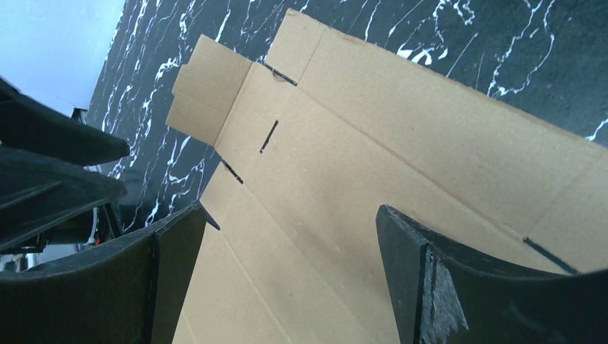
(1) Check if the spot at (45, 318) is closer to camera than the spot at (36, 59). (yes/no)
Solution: yes
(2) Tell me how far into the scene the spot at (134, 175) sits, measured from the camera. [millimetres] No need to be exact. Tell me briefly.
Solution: Its depth is about 416 mm.
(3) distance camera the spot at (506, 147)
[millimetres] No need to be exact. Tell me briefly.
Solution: 145 mm from the camera.
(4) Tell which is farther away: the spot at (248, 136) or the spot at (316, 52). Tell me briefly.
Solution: The spot at (248, 136) is deeper.
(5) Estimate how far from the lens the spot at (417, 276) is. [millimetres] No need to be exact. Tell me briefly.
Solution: Roughly 98 mm from the viewpoint.
